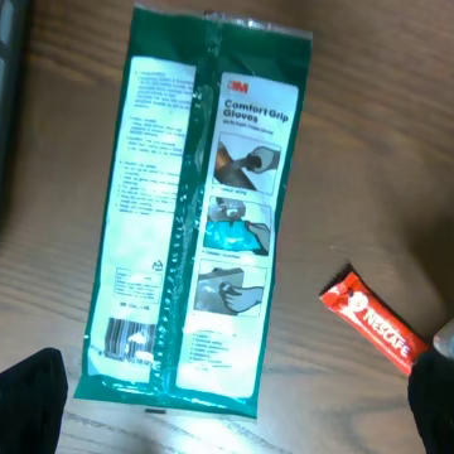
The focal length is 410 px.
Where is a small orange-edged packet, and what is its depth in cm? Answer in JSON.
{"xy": [348, 296], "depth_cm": 32.6}
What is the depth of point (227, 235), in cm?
30.6
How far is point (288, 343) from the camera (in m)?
0.326
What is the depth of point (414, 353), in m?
0.330
